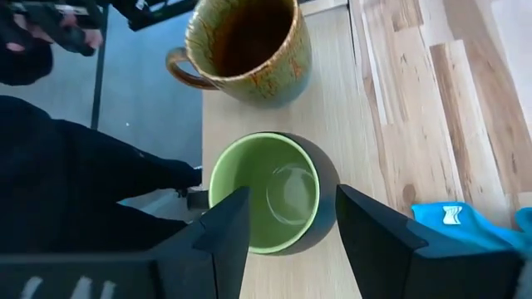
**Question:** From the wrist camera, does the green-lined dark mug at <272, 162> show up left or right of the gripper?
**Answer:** Left

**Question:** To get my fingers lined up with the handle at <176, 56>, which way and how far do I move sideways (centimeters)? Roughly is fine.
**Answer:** Left 10cm

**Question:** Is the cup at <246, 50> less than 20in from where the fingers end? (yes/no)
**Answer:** Yes

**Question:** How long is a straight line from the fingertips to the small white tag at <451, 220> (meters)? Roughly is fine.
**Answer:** ~0.34m

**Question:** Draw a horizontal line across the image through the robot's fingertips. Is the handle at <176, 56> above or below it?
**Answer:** Above

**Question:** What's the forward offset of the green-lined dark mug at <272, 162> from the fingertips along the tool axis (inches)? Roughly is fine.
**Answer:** ~5in

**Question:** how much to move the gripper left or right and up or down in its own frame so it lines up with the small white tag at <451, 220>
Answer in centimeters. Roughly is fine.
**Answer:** Right 23cm; down 15cm

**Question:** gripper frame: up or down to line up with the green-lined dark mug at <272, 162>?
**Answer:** Down

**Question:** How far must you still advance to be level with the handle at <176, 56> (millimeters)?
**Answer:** ~173mm

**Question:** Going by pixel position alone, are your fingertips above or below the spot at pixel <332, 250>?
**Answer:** Above

